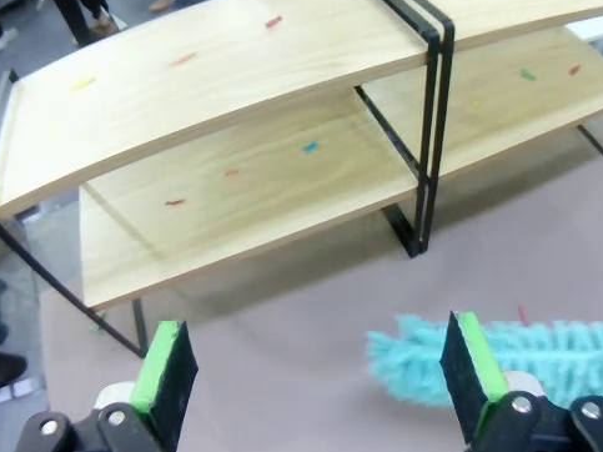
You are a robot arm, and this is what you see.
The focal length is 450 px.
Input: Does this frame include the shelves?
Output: yep
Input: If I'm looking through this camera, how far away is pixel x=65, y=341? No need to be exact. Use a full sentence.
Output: From the lens, pixel x=65, y=341 is about 0.62 metres away.
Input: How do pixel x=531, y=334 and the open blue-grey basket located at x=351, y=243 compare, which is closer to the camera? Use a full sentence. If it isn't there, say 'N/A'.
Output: N/A
